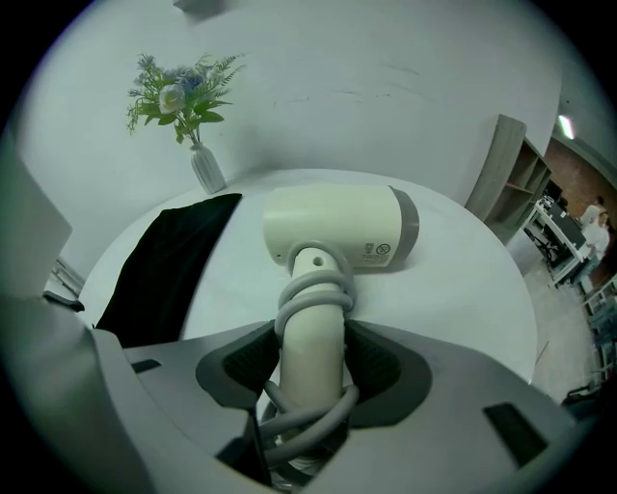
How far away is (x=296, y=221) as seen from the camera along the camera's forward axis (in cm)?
11.5

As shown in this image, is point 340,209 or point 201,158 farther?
point 201,158

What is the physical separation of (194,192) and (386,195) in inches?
20.64

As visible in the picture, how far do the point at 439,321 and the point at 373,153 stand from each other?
18.61 inches

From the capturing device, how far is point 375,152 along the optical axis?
0.39 metres

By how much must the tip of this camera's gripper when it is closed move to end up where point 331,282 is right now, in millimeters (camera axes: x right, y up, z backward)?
(22, 29, 4)

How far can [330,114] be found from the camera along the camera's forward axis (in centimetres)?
30.5

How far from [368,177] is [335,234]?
11.01 inches

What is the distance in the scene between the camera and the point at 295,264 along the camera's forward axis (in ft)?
0.37

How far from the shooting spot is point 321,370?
0.227 feet

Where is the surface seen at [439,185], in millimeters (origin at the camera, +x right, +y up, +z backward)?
(533, 261, -464)

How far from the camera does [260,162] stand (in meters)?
0.39

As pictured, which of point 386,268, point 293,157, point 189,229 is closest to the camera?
point 386,268

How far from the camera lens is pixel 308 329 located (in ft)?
0.27

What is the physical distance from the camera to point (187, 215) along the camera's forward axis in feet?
0.85

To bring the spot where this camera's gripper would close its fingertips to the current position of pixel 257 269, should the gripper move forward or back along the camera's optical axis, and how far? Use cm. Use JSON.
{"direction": "forward", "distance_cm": 5.4}

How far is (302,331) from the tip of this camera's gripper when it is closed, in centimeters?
2.5

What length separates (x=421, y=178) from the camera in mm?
445

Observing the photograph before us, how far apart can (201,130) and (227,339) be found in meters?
0.51

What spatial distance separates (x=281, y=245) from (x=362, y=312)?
9.2 cm

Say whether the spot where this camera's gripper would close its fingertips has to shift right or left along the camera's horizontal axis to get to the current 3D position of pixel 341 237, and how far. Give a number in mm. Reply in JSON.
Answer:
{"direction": "right", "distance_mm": 32}

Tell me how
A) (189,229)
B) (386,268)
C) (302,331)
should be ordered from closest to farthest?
1. (302,331)
2. (386,268)
3. (189,229)

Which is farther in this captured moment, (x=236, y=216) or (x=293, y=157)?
(x=293, y=157)

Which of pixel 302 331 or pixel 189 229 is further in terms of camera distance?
pixel 189 229

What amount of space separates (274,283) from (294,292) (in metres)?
0.05

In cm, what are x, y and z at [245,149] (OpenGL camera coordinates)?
(-18.7, 28.4, -35.0)

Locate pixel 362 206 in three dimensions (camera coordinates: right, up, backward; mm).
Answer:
(42, 34, -112)
